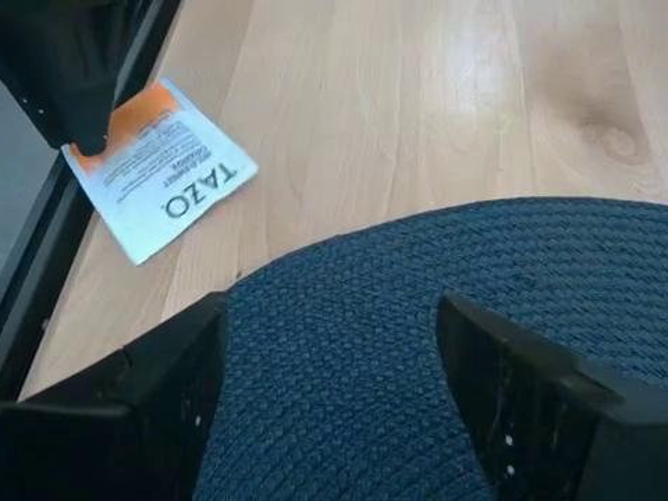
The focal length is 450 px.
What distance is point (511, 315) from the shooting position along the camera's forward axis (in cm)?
16.7

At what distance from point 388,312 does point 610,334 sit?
75 millimetres

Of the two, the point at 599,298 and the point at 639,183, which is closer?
the point at 599,298

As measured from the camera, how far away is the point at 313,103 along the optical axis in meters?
0.222

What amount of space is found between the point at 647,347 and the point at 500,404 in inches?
4.21

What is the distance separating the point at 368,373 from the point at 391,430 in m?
0.020

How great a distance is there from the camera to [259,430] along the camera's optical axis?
15.0cm

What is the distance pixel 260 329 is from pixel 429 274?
0.067m

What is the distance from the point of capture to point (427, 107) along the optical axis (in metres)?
0.216

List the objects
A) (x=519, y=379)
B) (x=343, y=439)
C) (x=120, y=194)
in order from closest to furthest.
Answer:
(x=519, y=379) < (x=343, y=439) < (x=120, y=194)

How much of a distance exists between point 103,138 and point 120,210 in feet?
0.121

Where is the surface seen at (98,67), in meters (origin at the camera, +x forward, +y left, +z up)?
(0.182, 0.100, 0.077)

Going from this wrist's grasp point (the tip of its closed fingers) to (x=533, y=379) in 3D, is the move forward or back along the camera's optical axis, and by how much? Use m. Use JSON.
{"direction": "back", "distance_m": 0.035}

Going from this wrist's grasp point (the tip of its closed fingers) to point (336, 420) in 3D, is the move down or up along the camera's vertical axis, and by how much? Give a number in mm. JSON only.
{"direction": "down", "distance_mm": 38}

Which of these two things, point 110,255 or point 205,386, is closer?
point 205,386

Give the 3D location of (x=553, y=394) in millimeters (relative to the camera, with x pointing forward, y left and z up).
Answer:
(70, -32, -21)

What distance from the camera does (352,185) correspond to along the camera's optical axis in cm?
19.8

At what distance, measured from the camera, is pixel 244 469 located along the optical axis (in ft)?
0.476

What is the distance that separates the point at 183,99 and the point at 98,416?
20.7 cm

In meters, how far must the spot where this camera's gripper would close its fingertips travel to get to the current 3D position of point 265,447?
0.065

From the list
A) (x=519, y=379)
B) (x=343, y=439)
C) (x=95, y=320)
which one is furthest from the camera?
(x=95, y=320)

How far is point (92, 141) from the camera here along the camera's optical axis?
0.657 ft

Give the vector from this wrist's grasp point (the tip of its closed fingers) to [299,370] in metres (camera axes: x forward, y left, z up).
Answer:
(0.050, 0.013, -0.024)

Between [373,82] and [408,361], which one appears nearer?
[408,361]

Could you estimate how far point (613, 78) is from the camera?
0.219 metres

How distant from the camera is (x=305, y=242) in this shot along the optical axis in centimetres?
18.6

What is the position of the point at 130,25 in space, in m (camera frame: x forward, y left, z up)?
(0.186, 0.087, 0.096)
